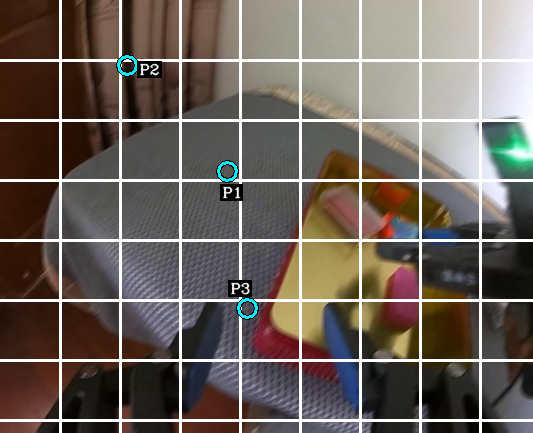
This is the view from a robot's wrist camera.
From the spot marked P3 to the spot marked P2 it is 0.707m.
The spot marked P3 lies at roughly 0.193m from the camera.
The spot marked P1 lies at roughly 0.312m from the camera.
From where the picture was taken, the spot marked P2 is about 0.537m away.
